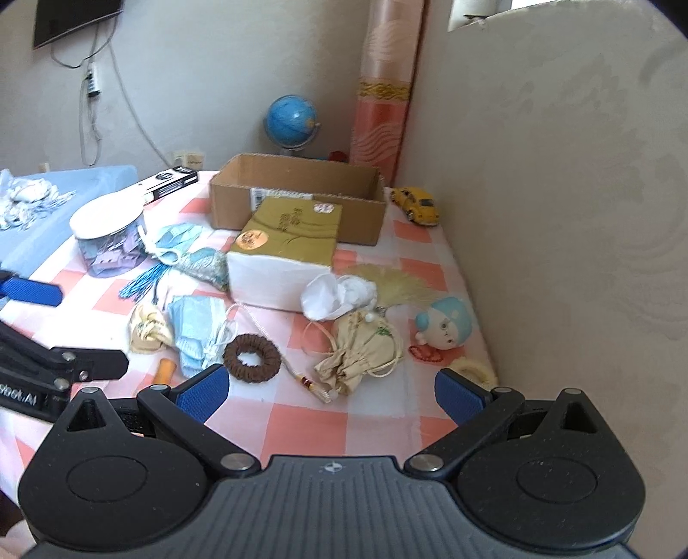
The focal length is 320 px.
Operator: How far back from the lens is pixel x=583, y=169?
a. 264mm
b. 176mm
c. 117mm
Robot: b
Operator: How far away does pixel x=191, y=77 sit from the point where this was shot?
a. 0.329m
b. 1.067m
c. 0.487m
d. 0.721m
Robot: b
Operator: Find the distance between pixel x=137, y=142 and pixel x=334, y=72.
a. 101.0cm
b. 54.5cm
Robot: a
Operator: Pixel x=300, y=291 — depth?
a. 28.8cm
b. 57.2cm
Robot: a
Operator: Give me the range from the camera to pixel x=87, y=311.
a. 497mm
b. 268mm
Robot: b
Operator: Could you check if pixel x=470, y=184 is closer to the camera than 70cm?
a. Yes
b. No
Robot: a
